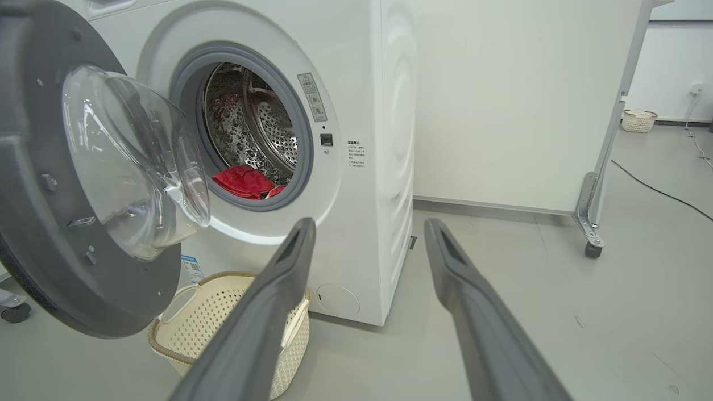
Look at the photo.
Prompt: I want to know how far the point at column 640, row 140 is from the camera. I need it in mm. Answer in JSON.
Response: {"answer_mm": 1967}

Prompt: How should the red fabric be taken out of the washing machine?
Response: Pinch a loose fold of it and pull it gently out through the round opening, without catching it on the rim.

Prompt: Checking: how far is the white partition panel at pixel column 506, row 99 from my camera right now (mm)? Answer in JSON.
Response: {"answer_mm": 873}

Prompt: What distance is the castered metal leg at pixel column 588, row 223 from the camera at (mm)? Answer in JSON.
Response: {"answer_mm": 918}

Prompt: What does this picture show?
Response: A gripper's two grey fingers point toward an open white front-loading washing machine with red fabric in its drum, a cream basket on the floor below, and a white panel on wheels to the right.

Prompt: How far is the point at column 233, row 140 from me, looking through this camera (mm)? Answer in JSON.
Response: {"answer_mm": 680}

